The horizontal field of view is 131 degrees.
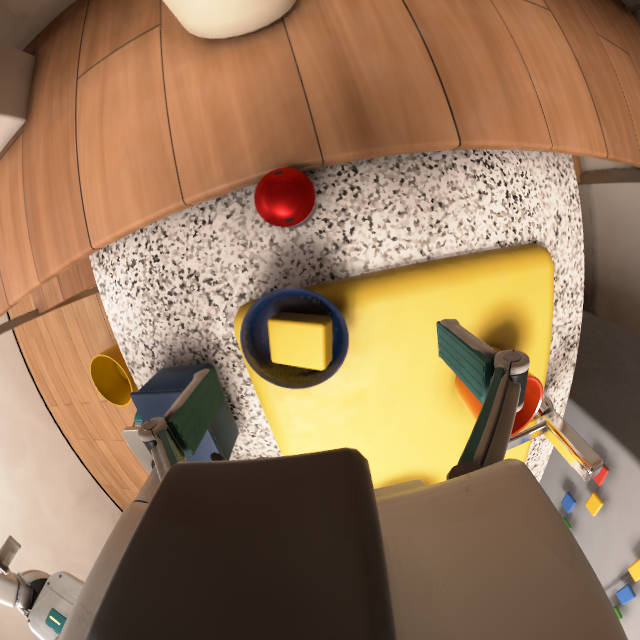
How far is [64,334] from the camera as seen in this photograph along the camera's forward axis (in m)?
1.258

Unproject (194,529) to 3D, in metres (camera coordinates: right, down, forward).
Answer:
(-0.014, 0.024, 0.024)

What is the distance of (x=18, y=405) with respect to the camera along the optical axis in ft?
3.900

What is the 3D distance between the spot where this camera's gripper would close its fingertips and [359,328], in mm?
120

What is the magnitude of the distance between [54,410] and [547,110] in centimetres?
295.5

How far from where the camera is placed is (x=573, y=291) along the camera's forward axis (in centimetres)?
29.6

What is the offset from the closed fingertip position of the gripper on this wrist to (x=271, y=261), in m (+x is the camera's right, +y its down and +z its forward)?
(-0.055, -0.090, 0.122)

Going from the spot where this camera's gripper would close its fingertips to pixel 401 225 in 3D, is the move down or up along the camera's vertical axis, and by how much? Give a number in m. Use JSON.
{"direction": "up", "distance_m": 0.128}

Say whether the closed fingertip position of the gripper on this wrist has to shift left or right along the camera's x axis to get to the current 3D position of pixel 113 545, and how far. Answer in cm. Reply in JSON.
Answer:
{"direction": "left", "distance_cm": 5.0}

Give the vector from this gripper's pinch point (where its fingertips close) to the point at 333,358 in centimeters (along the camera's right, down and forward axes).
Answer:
(1.0, 1.0, 9.9)

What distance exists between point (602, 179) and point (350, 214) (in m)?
0.959

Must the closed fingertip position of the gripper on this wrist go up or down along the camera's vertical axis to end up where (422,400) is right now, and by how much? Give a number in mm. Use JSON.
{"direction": "down", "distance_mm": 70}

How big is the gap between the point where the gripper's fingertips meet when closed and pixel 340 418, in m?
0.175

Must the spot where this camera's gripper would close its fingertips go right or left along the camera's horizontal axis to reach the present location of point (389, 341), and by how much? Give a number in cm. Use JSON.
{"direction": "right", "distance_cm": 7.0}

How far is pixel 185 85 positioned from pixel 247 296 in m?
0.250

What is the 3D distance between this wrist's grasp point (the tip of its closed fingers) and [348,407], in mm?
164

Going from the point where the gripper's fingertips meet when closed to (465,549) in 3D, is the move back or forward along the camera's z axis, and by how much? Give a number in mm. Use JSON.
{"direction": "back", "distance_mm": 142}

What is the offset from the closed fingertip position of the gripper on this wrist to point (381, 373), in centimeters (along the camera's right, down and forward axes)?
(6.5, 3.2, 12.9)

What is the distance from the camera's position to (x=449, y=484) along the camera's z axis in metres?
0.043

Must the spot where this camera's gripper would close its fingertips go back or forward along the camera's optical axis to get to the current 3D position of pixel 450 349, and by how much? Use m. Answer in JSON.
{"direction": "back", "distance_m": 0.027}
